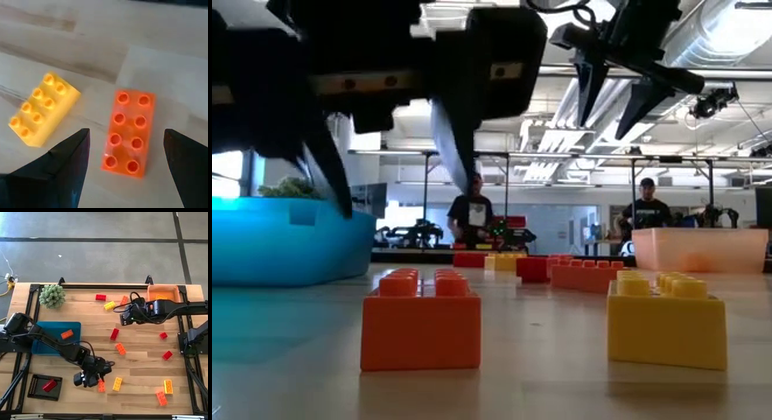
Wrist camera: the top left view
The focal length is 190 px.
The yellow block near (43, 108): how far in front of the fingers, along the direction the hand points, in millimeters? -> 57
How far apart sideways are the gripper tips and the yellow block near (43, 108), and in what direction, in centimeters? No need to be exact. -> left: 7
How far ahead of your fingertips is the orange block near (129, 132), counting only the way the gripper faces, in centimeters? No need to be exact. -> 3
